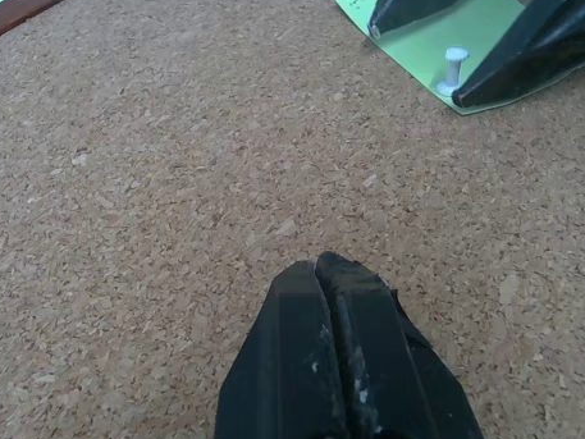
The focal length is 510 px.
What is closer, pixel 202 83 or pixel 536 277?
pixel 536 277

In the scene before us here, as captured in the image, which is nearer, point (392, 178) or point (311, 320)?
point (311, 320)

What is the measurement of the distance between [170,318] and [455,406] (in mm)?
59

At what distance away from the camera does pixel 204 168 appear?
0.130 m

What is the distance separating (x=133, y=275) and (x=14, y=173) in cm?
5.2

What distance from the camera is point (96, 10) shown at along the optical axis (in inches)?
7.50

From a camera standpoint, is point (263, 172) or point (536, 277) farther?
point (263, 172)

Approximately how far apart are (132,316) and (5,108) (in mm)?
92

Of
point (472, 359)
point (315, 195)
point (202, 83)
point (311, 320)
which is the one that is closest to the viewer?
point (311, 320)

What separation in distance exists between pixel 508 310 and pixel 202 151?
0.274 ft

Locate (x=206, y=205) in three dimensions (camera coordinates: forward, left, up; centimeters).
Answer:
(12.2, 2.1, 0.3)

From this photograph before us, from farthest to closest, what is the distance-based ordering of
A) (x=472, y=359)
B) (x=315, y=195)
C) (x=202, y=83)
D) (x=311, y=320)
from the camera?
(x=202, y=83), (x=315, y=195), (x=472, y=359), (x=311, y=320)

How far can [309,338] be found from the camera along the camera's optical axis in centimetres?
6.9

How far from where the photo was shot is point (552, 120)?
138mm

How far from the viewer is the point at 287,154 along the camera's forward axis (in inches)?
5.23

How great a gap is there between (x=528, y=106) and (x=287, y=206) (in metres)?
0.076

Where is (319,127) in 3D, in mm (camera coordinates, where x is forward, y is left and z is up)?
(139, -7, 25)

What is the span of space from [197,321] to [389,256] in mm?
43

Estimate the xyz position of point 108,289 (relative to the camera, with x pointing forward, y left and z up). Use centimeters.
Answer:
(10.6, 4.0, -1.5)

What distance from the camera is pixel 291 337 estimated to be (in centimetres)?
7.0

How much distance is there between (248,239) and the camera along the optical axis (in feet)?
0.375

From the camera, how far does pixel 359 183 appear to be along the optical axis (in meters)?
0.125

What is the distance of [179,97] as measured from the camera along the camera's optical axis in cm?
15.1
